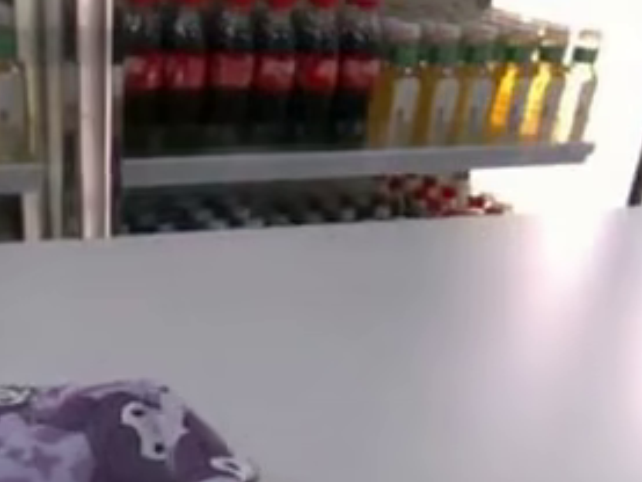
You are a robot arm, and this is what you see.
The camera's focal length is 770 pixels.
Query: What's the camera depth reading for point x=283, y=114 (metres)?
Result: about 1.19 m
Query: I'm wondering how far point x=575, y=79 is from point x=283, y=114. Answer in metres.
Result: about 0.55 m
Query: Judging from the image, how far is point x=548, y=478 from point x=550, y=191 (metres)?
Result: about 1.88 m
